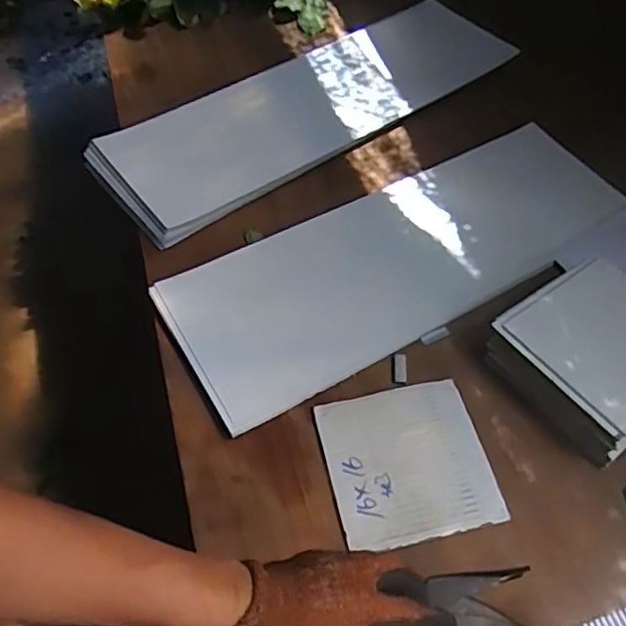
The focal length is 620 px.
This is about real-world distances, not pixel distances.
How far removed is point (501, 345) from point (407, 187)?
11.22 inches

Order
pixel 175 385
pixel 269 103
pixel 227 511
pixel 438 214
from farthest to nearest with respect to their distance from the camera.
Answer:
pixel 269 103 → pixel 438 214 → pixel 175 385 → pixel 227 511

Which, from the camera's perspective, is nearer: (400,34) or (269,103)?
(269,103)

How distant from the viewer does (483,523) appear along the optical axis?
580 mm

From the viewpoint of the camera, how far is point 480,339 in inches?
26.15

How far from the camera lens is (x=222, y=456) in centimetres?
61.8

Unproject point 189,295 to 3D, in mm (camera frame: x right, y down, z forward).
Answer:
(-145, -20, 725)

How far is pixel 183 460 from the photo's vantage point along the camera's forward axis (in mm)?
614

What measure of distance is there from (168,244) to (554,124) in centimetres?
67.5

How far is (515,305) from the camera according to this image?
0.654m

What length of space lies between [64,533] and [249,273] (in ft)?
1.341

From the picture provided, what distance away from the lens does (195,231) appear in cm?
80.3

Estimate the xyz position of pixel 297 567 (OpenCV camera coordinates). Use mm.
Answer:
(-11, 184, 446)

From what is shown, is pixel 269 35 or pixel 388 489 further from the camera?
pixel 269 35

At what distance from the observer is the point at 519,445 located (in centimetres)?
63.4

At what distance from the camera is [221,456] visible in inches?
24.33

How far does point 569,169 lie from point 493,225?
5.84 inches

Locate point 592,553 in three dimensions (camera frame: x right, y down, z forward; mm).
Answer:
(262, 225, 579)

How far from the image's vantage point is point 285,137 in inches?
34.67

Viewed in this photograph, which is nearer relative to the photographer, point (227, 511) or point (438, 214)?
point (227, 511)

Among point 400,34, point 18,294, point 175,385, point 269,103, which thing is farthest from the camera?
point 18,294

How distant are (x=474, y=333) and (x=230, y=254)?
0.306 m

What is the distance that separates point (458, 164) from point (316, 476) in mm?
496
